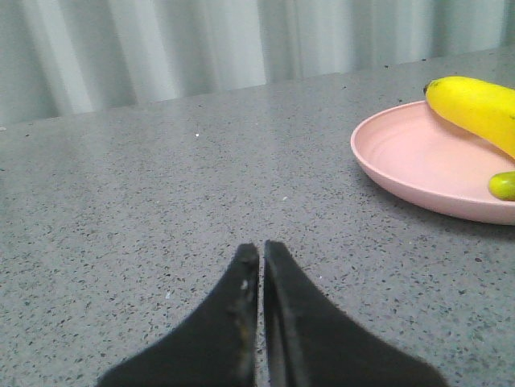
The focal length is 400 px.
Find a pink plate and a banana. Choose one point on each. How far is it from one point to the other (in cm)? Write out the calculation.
Pink plate: pixel (433, 164), depth: about 31.9 cm
Banana: pixel (476, 105), depth: about 31.7 cm
Difference across the image: about 5.7 cm
Depth difference = 31.9 - 31.7 = 0.2 cm
Total distance = sqrt(difference across the image^2 + depth difference^2) = sqrt(5.7^2 + 0.2^2) = 5.7 cm
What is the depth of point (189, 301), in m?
0.222
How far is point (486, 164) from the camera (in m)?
0.307
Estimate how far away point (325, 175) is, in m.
0.336
